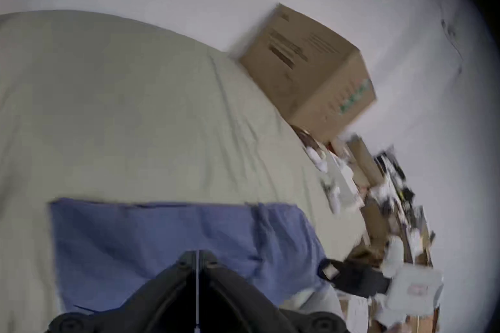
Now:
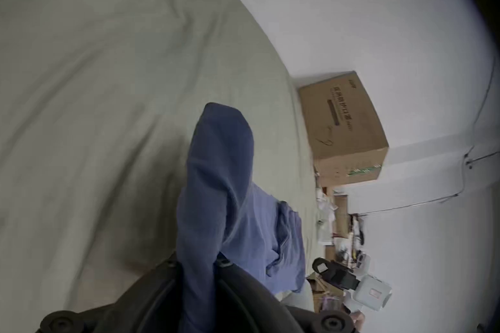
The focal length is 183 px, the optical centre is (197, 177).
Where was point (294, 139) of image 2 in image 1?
[218, 106]
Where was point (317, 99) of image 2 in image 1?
[262, 55]
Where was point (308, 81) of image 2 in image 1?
[244, 44]
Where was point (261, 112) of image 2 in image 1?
[115, 103]
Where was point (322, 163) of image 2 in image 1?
[300, 116]
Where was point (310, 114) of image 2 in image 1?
[263, 74]
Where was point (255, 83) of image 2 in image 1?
[114, 78]
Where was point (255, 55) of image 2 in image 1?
[134, 51]
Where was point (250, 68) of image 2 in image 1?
[111, 68]
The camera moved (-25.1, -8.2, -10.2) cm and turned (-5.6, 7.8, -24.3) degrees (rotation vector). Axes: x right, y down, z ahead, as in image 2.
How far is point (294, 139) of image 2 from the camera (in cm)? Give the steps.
In image 1: (218, 106)
Lens distortion: too large to triangulate
Depth by eye: about 56.6 cm
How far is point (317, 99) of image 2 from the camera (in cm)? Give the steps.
In image 1: (262, 55)
Lens distortion: too large to triangulate
Depth by eye: about 97.3 cm
